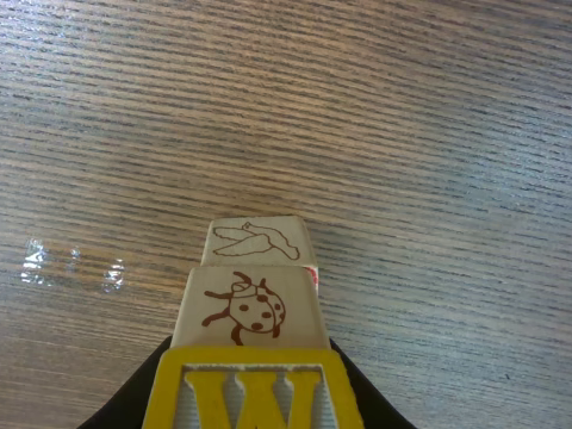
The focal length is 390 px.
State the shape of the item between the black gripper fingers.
It is a cube with flat faces.
Tell me how far into the scene the tower at (254,286) sits, measured from the camera. Round it.
3 in
Up or down relative to the camera picture to get the arm pointing at the tower at (254,286)?
up
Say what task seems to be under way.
The gripper seems to be stacking or unstacking toy blocks.
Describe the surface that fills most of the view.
It is a brown wooden surface with visible grain and some shiny reflections.
